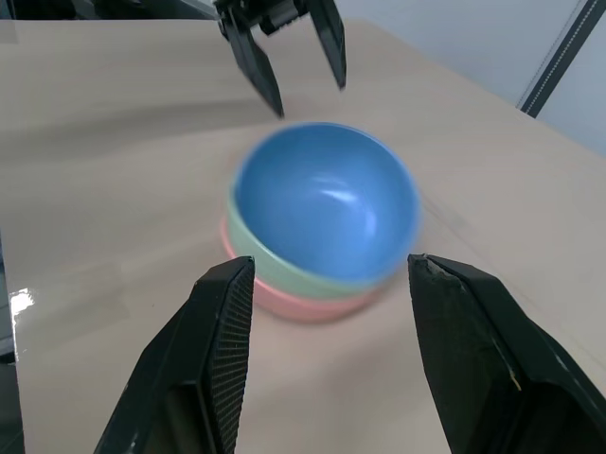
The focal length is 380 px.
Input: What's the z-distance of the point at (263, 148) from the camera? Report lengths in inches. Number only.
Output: 11.0
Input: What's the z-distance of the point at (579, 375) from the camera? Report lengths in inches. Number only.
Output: 2.3
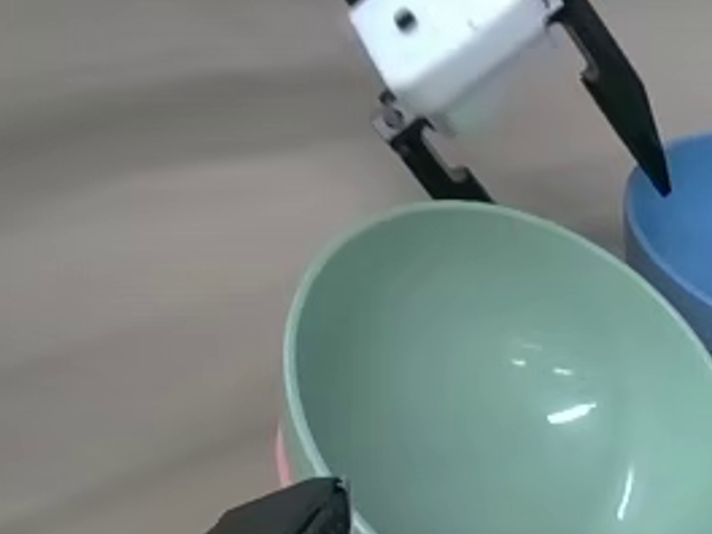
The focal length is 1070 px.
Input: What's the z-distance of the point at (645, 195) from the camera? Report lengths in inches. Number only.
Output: 15.7
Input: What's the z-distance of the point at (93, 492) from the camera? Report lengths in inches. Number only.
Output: 13.2
